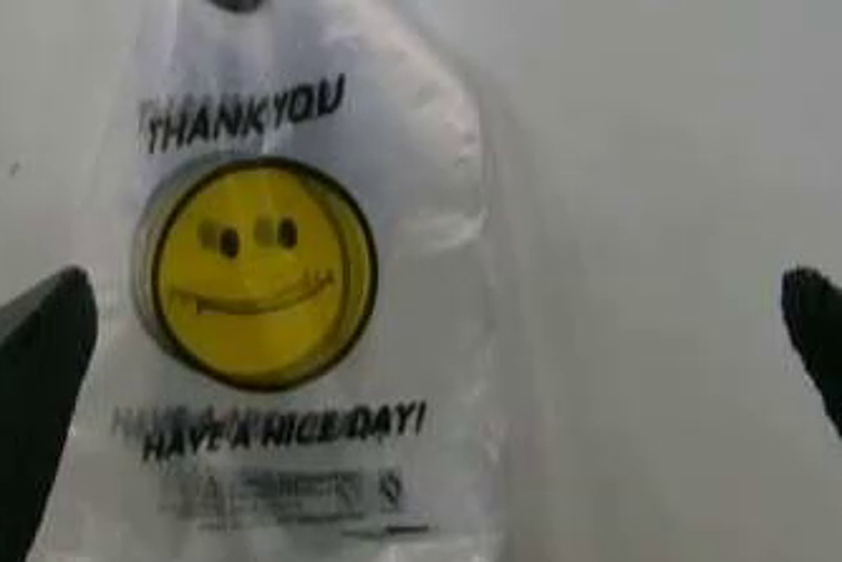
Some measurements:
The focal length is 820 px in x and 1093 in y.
How long is the yellow smiley at 253,250 please?
Answer: 167 mm.
